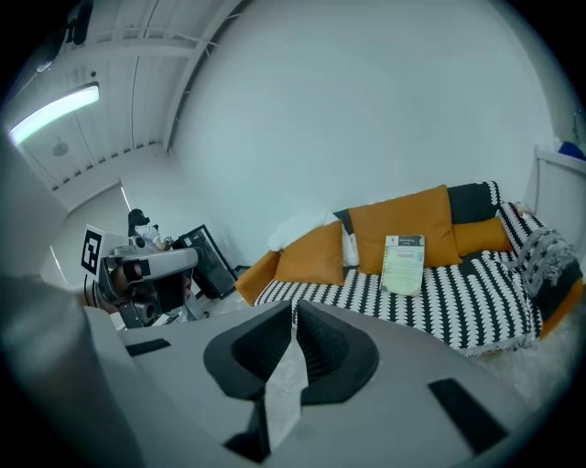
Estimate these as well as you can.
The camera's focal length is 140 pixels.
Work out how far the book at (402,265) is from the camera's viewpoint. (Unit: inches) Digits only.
19.0
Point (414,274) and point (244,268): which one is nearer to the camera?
point (414,274)
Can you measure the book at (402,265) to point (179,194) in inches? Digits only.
118.3
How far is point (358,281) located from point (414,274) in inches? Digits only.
10.8
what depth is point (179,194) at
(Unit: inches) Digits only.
77.9
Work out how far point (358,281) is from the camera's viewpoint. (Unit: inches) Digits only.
25.7
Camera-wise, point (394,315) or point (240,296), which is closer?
point (394,315)
